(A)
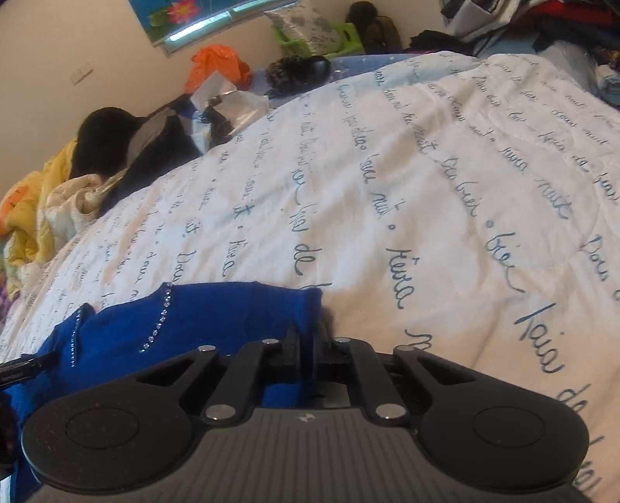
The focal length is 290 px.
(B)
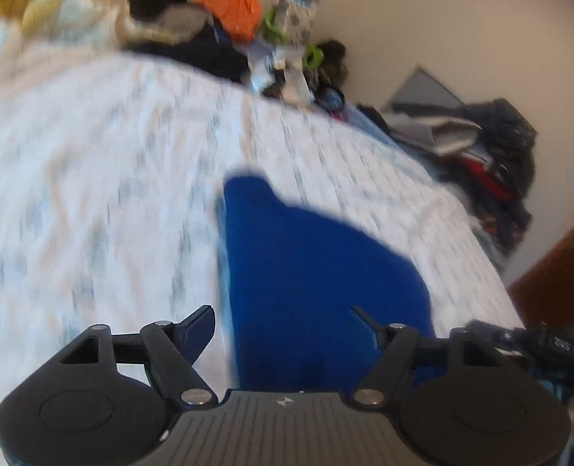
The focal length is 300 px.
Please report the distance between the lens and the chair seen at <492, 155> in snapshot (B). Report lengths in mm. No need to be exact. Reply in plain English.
1354 mm.
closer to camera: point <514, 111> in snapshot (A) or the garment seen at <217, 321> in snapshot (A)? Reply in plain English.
The garment seen at <217, 321> in snapshot (A) is closest.
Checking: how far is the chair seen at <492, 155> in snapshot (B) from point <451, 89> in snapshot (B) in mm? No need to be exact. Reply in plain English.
I get 796 mm.
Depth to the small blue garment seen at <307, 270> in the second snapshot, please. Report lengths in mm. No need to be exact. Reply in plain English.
Roughly 268 mm.
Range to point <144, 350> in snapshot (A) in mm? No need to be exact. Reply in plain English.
Its depth is about 189 mm.
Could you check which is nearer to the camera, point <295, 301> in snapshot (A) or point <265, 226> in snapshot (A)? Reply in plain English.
Point <295, 301> in snapshot (A) is closer.
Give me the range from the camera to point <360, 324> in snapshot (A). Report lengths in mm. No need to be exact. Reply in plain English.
That's 153 mm.
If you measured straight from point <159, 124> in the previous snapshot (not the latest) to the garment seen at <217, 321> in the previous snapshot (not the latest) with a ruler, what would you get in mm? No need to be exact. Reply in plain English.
846 mm or so.
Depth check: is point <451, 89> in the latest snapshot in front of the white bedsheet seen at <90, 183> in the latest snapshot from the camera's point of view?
No
